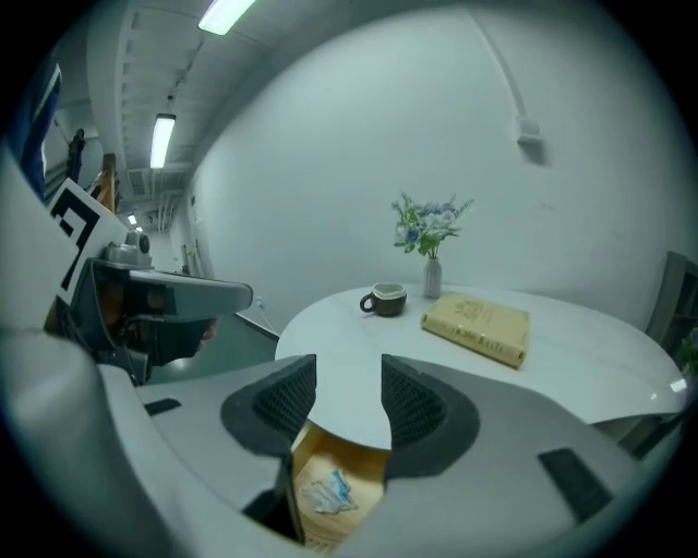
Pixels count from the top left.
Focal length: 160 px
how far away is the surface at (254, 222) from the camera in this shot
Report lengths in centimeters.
115.9
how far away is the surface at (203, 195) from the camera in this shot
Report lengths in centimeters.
170.3
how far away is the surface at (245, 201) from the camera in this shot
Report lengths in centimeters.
115.6
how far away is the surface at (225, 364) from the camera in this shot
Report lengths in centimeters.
120.6
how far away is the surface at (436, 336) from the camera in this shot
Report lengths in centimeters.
33.6
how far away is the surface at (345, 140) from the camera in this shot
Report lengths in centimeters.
63.8
